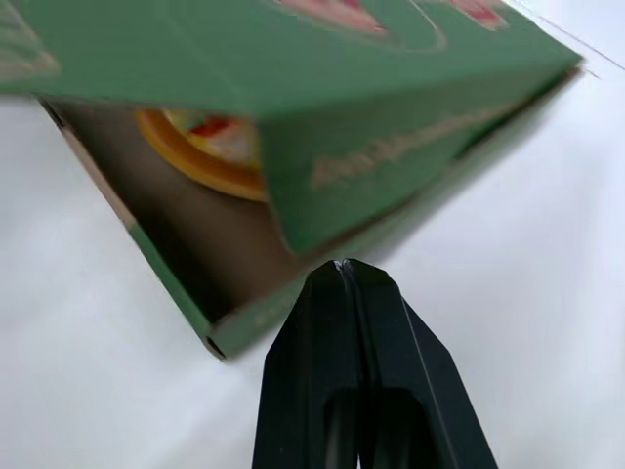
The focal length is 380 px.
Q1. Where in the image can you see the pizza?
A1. (x=206, y=149)

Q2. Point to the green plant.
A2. no green plant in view

